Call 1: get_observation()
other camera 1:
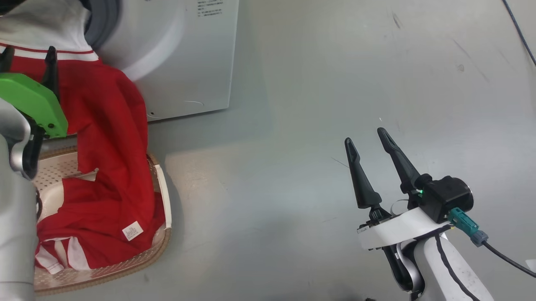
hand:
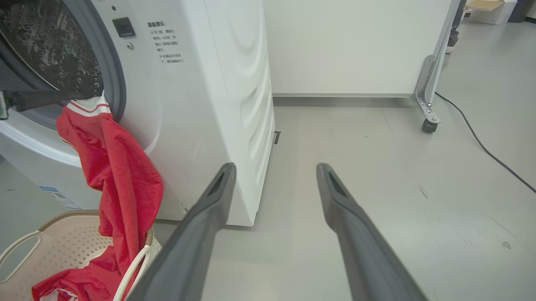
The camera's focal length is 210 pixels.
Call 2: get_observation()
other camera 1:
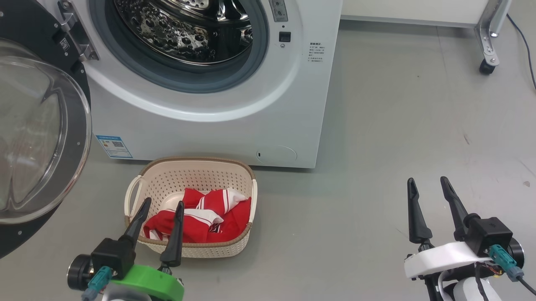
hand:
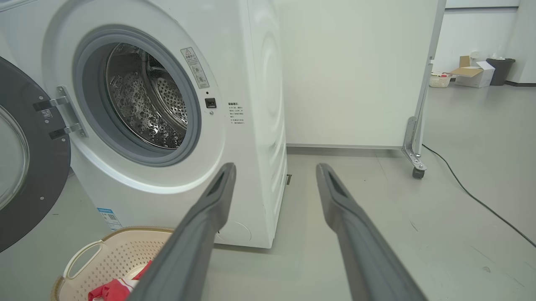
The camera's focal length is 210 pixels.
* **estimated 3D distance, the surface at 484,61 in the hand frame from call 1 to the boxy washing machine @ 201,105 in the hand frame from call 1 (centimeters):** 175.6
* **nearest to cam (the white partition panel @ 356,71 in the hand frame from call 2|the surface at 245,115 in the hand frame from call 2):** surface at 245,115 in the hand frame from call 2
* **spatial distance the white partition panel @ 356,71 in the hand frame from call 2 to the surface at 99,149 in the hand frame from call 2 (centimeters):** 96.0
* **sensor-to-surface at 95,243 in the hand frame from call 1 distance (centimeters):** 50.1
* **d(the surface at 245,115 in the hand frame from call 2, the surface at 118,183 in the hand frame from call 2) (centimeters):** 44.7
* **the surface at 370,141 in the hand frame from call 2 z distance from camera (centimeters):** 99.3
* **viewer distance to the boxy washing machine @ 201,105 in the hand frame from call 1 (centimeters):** 28.2
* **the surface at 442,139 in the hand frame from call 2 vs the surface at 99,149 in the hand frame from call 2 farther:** surface at 442,139 in the hand frame from call 2
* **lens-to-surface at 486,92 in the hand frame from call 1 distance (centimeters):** 89.0
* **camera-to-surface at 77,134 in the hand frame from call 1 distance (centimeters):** 35.7
